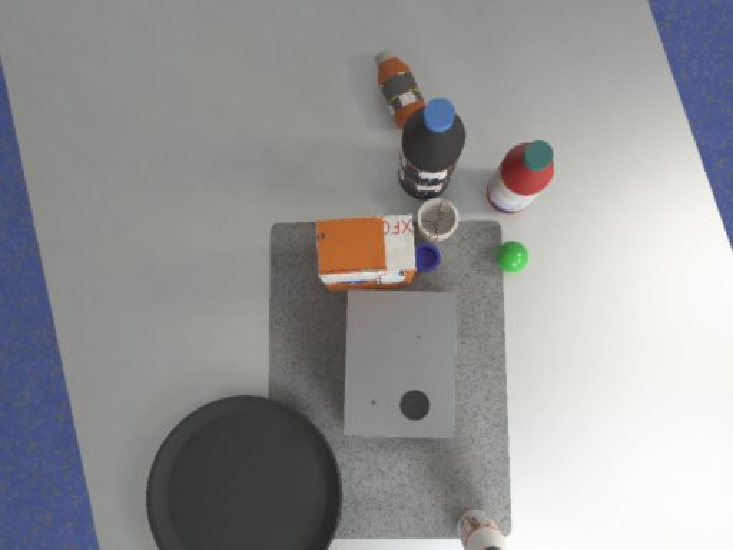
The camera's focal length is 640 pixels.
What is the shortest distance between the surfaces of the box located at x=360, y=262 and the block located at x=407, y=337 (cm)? 0.5
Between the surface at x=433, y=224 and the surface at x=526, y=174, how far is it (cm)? 16.4
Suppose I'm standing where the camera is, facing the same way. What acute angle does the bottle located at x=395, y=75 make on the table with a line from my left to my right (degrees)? 68
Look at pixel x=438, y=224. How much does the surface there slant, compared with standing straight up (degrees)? 90
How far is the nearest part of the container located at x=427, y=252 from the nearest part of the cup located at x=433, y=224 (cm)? 0.6
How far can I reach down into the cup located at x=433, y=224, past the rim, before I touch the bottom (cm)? 3.9
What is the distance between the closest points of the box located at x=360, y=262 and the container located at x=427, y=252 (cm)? 0.6
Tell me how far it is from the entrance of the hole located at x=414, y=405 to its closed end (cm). 3.0
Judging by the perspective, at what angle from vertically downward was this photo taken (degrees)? 7
